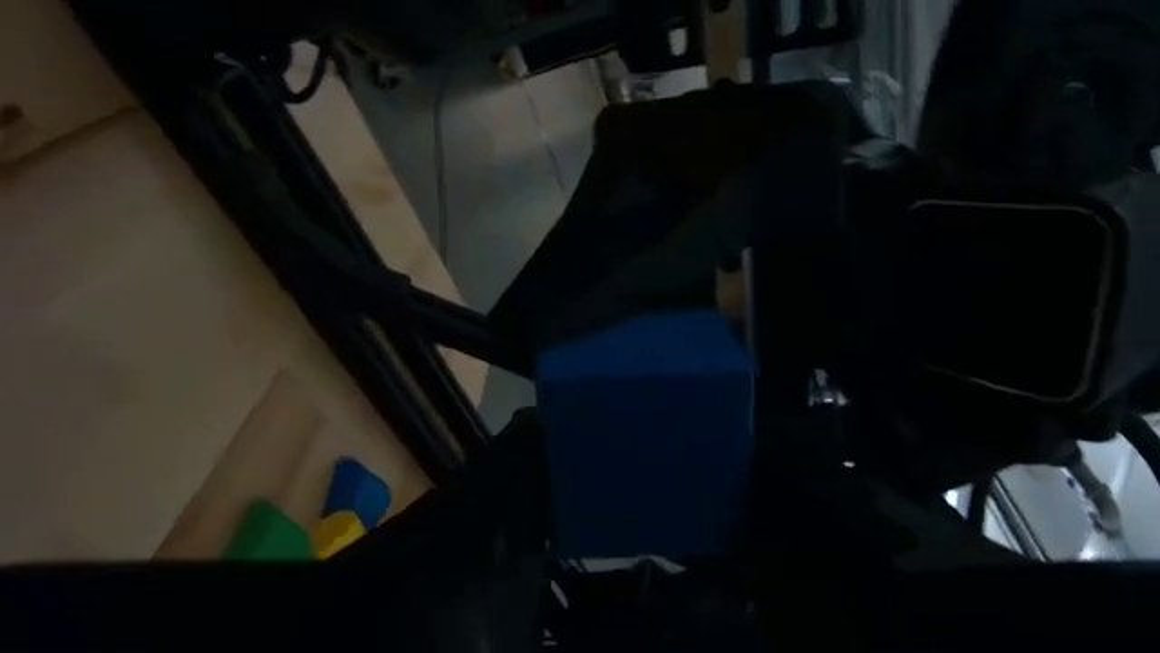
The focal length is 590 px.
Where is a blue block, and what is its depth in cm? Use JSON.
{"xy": [642, 387], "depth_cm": 8.3}
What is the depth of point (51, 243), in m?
0.225
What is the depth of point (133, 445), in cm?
23.8
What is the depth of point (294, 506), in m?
0.311
